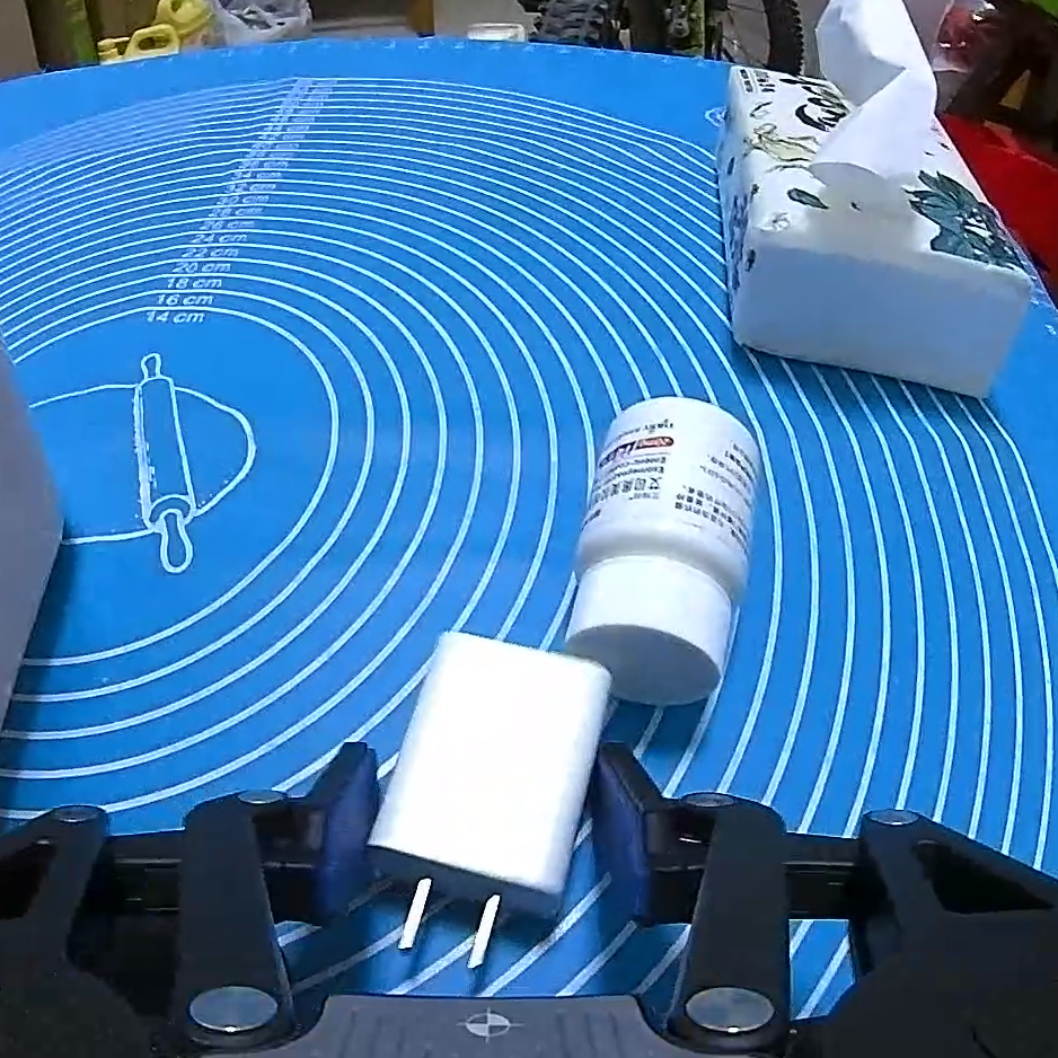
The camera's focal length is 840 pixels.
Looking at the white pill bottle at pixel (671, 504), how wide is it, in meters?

~0.035 m.

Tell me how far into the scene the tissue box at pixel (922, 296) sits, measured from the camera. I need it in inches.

~8.4 in.

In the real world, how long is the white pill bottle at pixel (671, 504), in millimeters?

~67 mm.

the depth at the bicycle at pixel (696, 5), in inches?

~25.6 in.

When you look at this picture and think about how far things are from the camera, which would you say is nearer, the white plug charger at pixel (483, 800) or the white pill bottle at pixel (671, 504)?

The white plug charger.

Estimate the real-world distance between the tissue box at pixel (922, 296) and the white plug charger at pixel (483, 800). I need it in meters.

~0.190 m.

